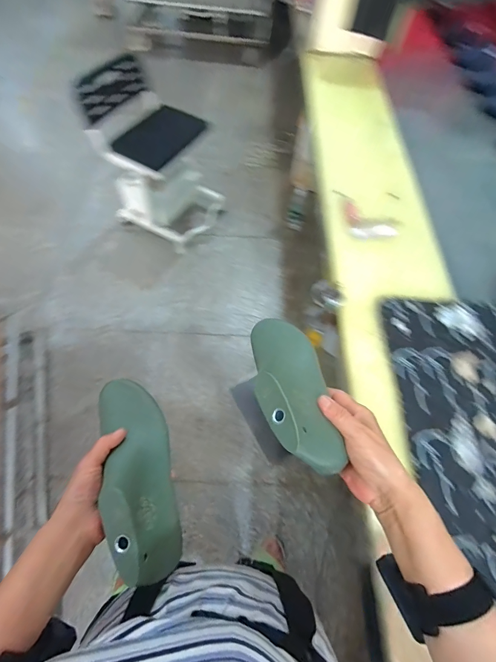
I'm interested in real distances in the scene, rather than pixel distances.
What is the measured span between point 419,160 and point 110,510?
57.93 inches

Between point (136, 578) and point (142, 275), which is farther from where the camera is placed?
point (142, 275)

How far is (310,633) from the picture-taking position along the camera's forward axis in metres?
0.360

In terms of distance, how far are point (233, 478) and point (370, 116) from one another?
1.325m

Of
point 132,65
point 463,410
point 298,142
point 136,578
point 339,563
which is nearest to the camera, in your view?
point 136,578

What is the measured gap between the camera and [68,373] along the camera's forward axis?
1.471 metres

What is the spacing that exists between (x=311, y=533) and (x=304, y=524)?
3.8 cm

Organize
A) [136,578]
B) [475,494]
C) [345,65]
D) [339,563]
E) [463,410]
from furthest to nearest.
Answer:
[345,65]
[339,563]
[463,410]
[475,494]
[136,578]

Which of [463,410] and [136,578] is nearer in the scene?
[136,578]

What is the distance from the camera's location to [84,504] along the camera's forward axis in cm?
36.0

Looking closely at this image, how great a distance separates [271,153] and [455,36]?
120.5 centimetres

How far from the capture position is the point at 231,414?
1370 millimetres

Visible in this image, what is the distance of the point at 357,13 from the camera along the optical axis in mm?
1267

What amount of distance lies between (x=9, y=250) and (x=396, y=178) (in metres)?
1.702

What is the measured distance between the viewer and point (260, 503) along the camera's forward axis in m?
1.230

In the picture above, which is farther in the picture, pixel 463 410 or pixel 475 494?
pixel 463 410

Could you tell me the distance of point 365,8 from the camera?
49.17 inches

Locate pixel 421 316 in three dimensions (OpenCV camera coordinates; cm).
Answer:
(36.7, -3.0, 71.4)

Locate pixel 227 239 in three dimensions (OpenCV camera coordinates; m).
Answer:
(-0.111, -0.502, 1.850)

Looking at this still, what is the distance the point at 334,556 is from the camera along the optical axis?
116.7cm

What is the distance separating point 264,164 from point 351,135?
4.967 ft

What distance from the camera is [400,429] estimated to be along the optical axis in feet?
1.932

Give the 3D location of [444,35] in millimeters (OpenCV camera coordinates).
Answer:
(834, -1255, 1433)
